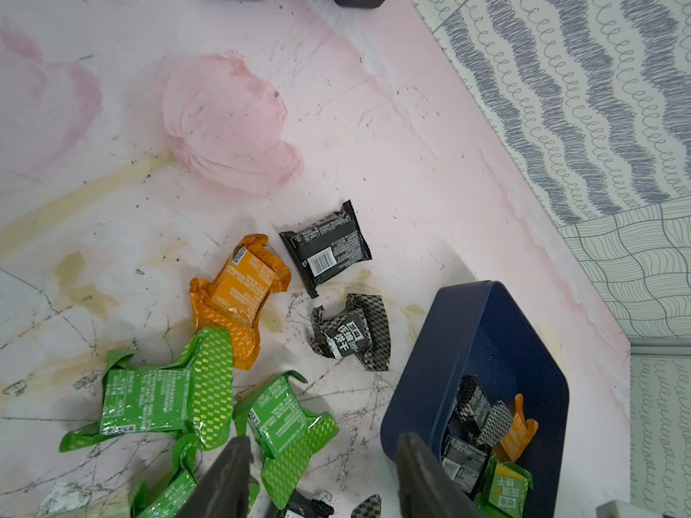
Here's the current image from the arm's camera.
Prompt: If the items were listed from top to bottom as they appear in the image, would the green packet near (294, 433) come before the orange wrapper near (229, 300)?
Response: no

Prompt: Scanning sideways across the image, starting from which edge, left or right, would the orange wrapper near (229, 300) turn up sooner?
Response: left

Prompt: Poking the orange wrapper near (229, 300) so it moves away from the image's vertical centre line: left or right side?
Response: right

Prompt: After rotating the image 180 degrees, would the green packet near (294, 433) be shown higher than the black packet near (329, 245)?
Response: yes

